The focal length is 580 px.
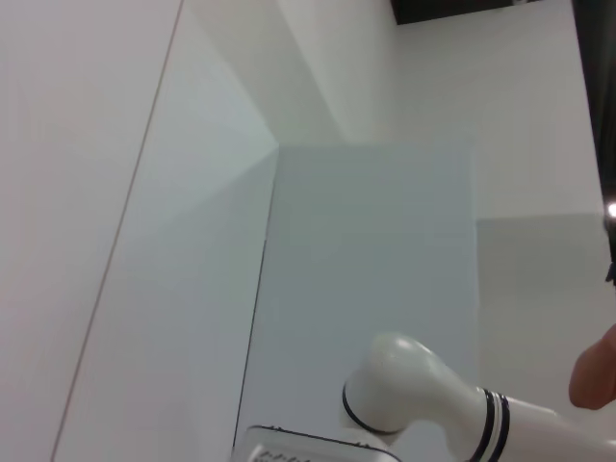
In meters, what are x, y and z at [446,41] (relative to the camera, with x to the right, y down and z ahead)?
(0.593, -0.789, 2.426)

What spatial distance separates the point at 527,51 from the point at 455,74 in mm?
277

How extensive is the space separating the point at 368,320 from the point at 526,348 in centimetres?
98.8

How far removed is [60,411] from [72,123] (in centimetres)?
30.4

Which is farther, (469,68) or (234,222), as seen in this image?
(469,68)

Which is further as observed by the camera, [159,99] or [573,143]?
[573,143]

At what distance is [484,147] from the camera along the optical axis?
2.120 meters

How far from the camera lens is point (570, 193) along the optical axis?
6.348 feet

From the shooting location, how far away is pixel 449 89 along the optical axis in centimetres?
229.4

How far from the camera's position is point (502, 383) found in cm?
170.6

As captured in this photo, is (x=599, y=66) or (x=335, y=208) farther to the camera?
(x=599, y=66)

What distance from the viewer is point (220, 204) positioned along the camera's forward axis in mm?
929

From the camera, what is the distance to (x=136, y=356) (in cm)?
70.6

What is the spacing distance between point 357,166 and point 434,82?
138.1cm

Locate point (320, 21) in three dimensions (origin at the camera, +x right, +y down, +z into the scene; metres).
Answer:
(0.051, -0.557, 1.549)

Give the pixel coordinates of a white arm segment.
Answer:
(413,396)

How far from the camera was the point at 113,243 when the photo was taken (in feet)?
2.262

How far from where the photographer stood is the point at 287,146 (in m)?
1.160
